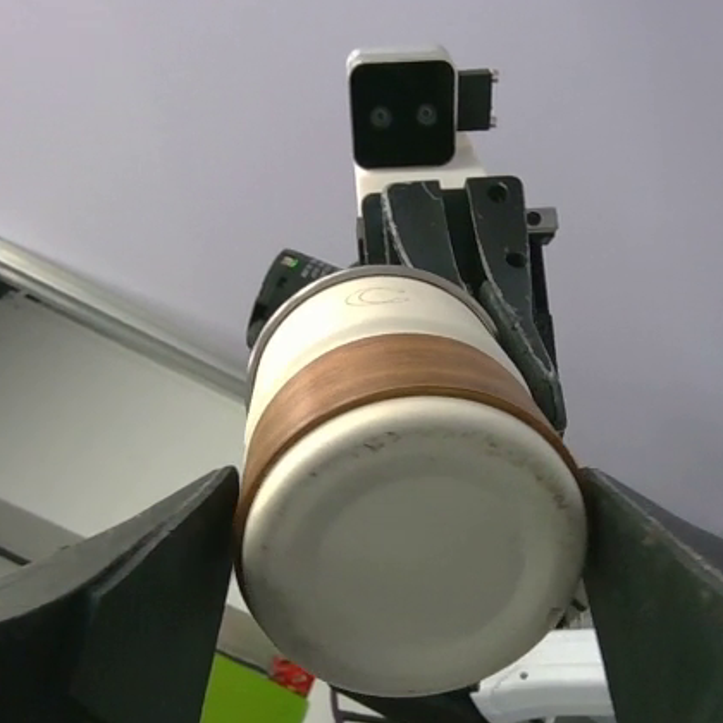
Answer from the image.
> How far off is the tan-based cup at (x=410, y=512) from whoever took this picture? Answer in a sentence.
The depth of the tan-based cup at (x=410, y=512) is 11.3 cm.
